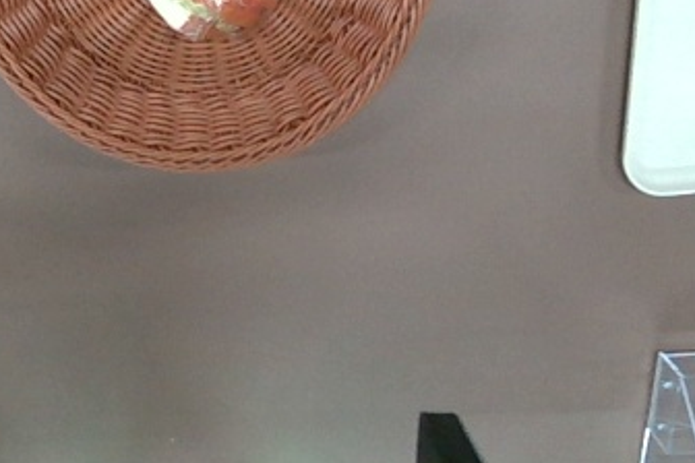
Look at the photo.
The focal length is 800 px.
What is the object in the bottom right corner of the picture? A clear, see-through plastic container or box.
How far apart are the fingertips and the round reddish-brown wicker basket located at column 346, row 54, in cm? Return JSON. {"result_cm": 38.5}
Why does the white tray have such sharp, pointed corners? Its visible corner is actually rounded.
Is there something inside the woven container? Yes, something is partly visible in it.
